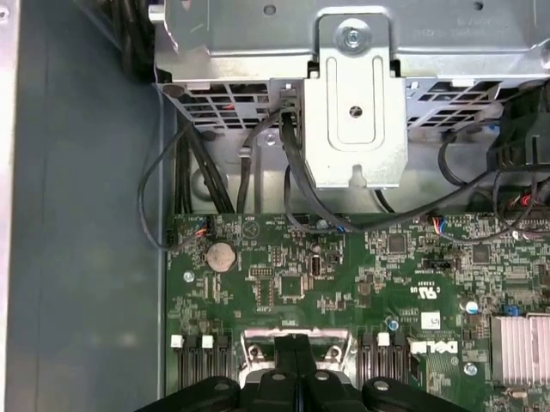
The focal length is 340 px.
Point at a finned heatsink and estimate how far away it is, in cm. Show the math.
Location: (520, 348)
Opposite edges: (520, 317), (520, 384)
Size in the image = 384 - 317 = 67 px
Actual size ≈ 4.6 cm
Depth = focal length * actual size / size in the image = 340 * 4.6 / 67 = 23.3 cm
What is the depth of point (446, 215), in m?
0.238
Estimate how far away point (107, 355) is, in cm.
16.6
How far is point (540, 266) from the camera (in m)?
0.233
